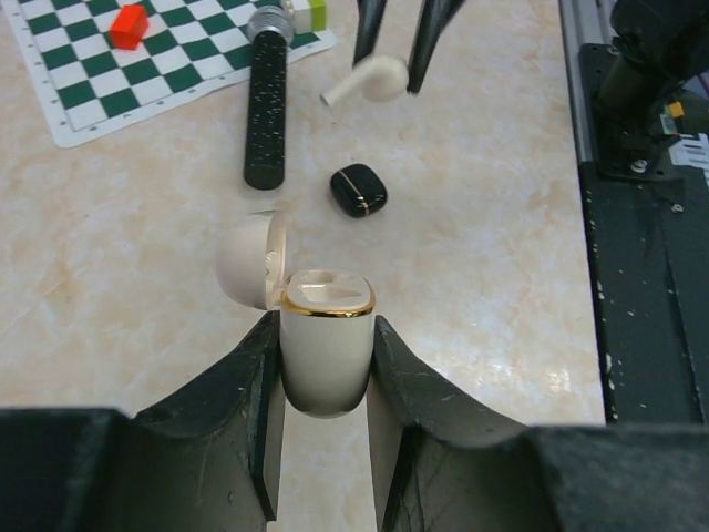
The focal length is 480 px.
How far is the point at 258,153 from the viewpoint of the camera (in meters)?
0.436

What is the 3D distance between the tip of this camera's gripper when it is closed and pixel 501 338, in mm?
278

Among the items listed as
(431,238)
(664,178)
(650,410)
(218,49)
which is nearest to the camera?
(650,410)

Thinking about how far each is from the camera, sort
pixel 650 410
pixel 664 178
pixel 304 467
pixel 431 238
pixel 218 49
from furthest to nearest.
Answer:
pixel 218 49, pixel 664 178, pixel 431 238, pixel 650 410, pixel 304 467

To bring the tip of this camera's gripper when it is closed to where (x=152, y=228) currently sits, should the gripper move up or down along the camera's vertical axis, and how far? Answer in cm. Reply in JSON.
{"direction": "up", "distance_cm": 5.3}

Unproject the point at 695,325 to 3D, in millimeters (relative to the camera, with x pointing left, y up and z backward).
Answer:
(-275, -48, -402)

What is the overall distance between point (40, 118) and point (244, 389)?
1.789ft

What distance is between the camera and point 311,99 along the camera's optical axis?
1.703 ft

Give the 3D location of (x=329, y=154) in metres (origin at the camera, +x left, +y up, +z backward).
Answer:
(0.026, 0.112, -0.482)

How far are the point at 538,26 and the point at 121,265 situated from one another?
1.824ft

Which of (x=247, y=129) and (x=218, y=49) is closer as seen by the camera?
(x=247, y=129)

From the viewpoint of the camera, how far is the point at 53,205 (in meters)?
0.437

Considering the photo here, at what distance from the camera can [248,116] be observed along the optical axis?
1.529 feet

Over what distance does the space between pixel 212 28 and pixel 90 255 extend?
33.0cm

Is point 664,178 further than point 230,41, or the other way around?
point 230,41

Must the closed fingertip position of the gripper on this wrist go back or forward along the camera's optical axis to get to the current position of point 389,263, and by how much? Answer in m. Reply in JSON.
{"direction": "forward", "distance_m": 0.274}

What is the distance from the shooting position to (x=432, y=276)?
16.46 inches

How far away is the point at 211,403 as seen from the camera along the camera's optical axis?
0.259 ft

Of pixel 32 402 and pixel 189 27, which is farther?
pixel 189 27

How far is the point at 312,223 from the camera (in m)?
0.440

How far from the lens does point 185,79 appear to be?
0.527m

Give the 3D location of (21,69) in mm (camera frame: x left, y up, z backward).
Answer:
(387, 229, -528)

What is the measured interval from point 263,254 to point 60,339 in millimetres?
346

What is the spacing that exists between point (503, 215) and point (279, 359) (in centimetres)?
37.9

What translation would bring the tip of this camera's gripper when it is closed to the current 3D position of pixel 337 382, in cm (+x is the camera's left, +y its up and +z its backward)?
(-0.6, -0.7, 4.3)

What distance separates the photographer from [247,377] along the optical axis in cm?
9.2

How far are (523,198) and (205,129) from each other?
327 mm
